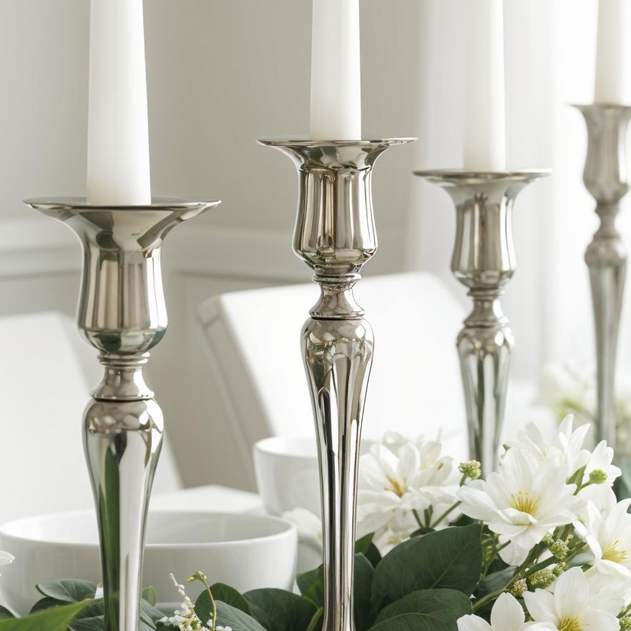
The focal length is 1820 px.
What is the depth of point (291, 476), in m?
1.215
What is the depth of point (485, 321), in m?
1.021
